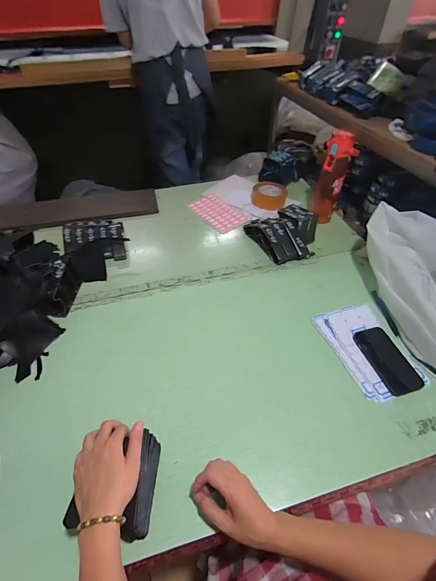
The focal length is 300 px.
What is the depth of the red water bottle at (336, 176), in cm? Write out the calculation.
Endpoints: (354, 135), (317, 223)
Real size: about 29.2 cm
Size in the image = sqrt((354 - 317)^2 + (223 - 135)^2) = 95 px
Depth = focal length * real size / size in the image = 300 * 29.2 / 95 = 92.2 cm
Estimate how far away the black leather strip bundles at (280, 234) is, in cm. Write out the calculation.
Endpoints: (253, 241), (316, 215)
Real size: about 20.2 cm
Size in the image = sqrt((316 - 253)^2 + (241 - 215)^2) = 68 px
Depth = focal length * real size / size in the image = 300 * 20.2 / 68 = 89.1 cm
